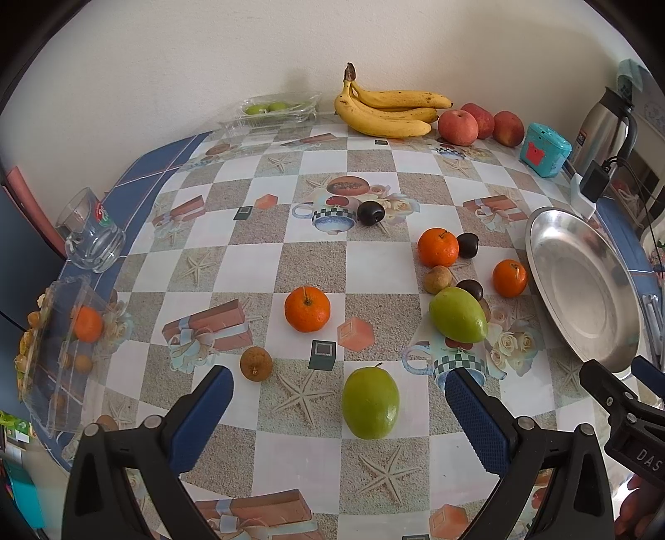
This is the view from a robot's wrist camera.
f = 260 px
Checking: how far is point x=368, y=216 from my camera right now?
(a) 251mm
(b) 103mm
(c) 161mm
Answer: (a)
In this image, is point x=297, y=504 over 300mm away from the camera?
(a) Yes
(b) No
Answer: (b)
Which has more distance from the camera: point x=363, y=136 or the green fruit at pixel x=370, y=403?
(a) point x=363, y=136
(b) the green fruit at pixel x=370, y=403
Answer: (a)
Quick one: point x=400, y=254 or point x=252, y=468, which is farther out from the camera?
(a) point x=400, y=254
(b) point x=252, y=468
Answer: (a)
